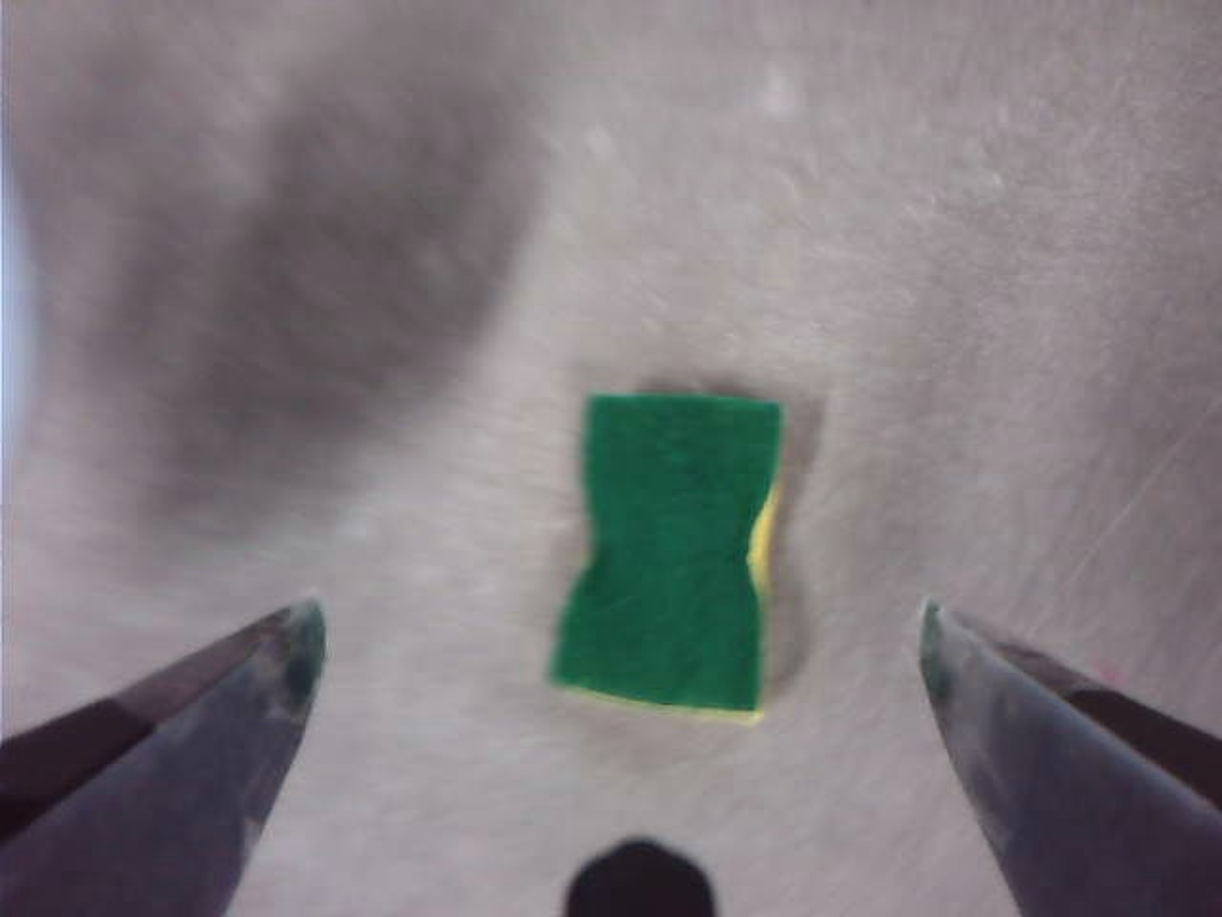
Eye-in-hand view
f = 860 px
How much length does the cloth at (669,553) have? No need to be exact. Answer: about 100mm
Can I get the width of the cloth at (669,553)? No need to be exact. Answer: about 60mm
